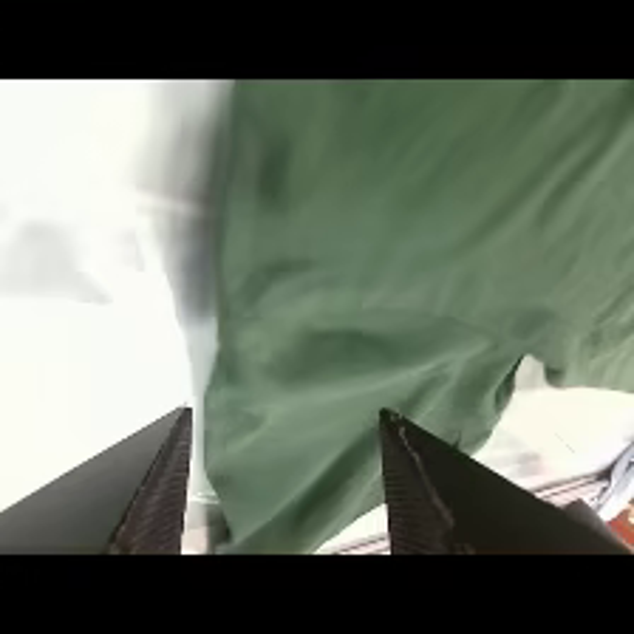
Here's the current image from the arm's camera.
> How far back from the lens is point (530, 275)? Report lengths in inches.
12.4
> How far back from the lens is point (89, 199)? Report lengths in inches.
6.1
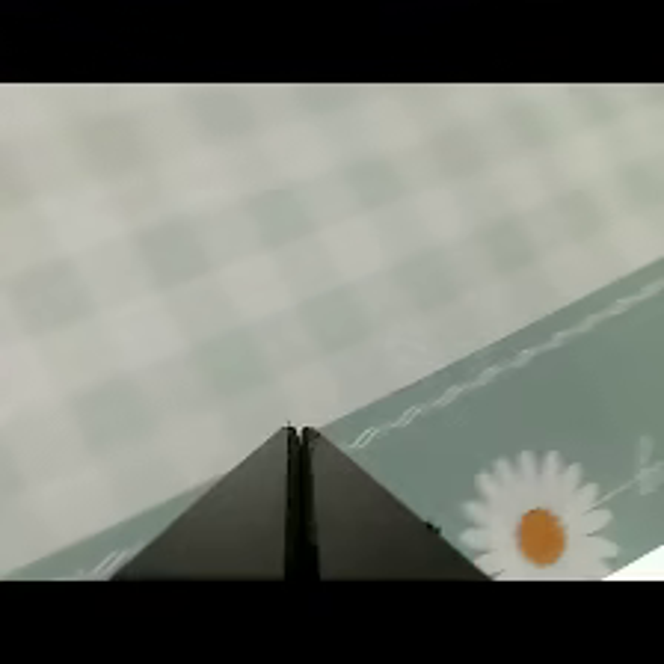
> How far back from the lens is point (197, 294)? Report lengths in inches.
16.9
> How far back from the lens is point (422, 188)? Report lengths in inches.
19.4
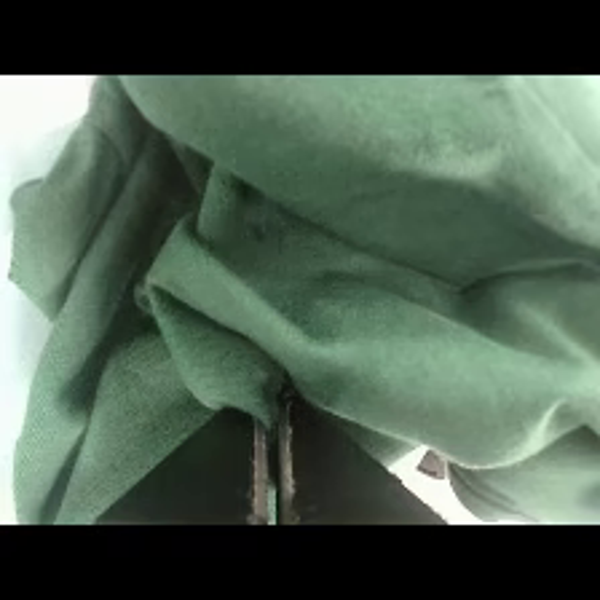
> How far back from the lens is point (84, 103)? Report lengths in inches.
6.3
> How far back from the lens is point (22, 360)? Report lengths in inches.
7.0
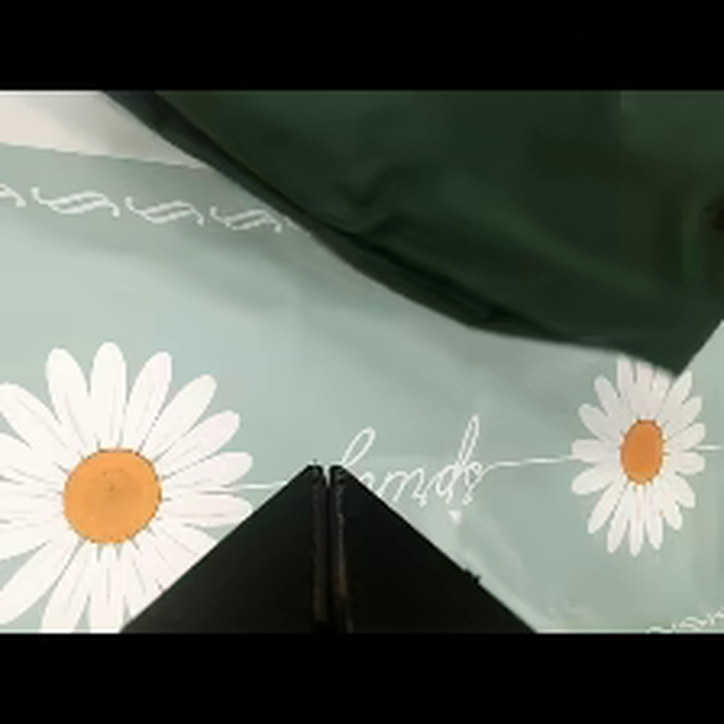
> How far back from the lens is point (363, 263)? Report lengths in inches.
14.2
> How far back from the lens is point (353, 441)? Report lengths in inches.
14.3
